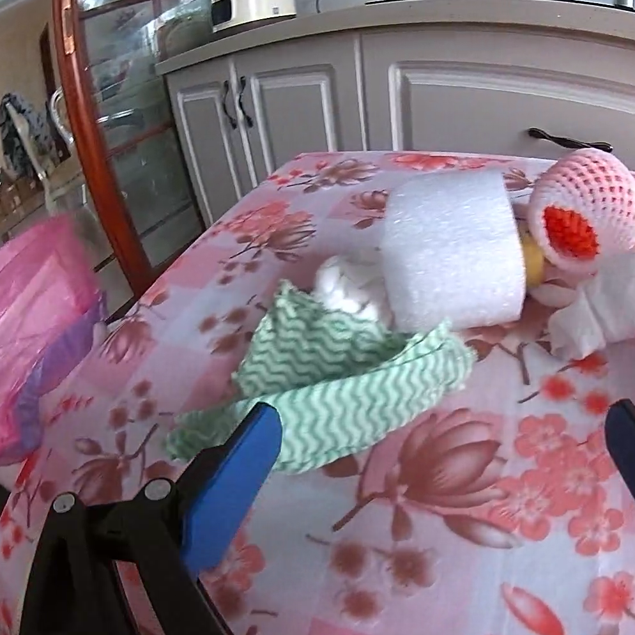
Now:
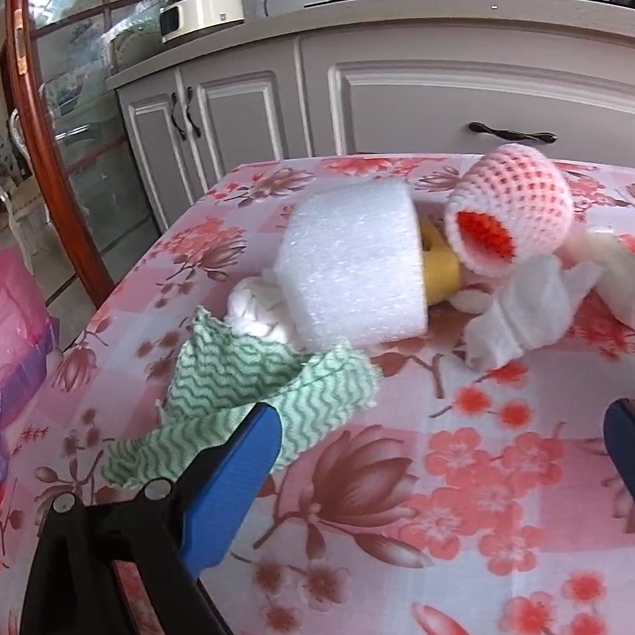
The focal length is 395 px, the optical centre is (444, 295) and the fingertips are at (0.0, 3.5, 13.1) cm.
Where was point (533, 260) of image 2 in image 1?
[615, 257]
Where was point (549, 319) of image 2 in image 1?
[633, 313]
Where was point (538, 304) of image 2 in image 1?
[623, 299]
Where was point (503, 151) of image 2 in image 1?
[582, 154]
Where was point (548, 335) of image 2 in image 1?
[631, 328]
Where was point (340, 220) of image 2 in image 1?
[444, 203]
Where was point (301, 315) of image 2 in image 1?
[399, 293]
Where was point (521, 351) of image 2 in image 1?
[604, 342]
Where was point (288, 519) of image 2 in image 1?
[373, 499]
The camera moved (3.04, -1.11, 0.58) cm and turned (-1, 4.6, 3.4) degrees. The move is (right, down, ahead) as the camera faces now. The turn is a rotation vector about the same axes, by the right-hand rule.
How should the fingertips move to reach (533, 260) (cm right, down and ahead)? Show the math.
Match in image 1: (615, 257)
Lens distortion: too large to triangulate
Depth ≈ 19.6 cm
Right of the camera = (x - centre x) · depth / focal length = (533 - 444) · 19.6 / 395 = 4.4 cm
Down from the camera = (y - centre y) · depth / focal length = (260 - 295) · 19.6 / 395 = -1.7 cm
Offset = (right, down, depth) - fingertips = (4.4, -1.7, 19.6) - (0.0, 3.5, 13.1) = (4.4, -5.2, 6.5) cm
Would the fingertips close on that exact spot? no
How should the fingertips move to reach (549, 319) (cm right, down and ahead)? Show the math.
Match in image 1: (633, 313)
Lens distortion: too large to triangulate
Depth ≈ 18.4 cm
Right of the camera = (x - centre x) · depth / focal length = (549 - 444) · 18.4 / 395 = 4.9 cm
Down from the camera = (y - centre y) · depth / focal length = (319 - 295) · 18.4 / 395 = 1.1 cm
Offset = (right, down, depth) - fingertips = (4.9, 1.1, 18.4) - (0.0, 3.5, 13.1) = (4.9, -2.4, 5.3) cm
Would the fingertips close on that exact spot? no
